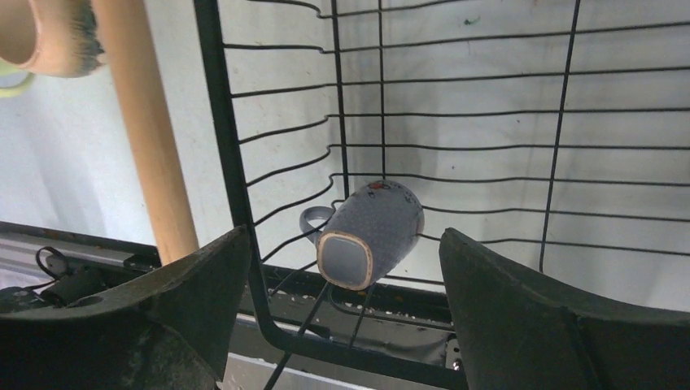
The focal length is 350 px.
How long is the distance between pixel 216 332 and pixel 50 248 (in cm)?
59.8

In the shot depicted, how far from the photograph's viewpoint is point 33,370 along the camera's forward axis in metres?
0.051

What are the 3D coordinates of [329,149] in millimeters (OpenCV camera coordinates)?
(-18, -45, 341)

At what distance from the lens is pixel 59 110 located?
43.9cm

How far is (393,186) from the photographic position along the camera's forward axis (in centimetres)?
29.1

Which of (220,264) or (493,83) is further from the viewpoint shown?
(493,83)

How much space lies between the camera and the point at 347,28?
0.298m

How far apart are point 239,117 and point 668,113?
14.12 inches

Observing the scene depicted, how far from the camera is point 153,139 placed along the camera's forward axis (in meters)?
0.151

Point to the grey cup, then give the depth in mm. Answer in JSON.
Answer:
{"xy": [369, 231], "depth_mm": 239}

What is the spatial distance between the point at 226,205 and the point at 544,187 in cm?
32.7

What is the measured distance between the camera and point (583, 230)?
0.968ft

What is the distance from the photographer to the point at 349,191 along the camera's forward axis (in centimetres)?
35.1

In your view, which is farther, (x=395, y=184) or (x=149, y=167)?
(x=395, y=184)

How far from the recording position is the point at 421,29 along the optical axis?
0.279 metres

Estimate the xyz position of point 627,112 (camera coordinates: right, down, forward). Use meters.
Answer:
(0.206, -0.061, 0.255)

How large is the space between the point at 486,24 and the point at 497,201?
0.476ft

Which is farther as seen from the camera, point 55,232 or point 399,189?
point 55,232
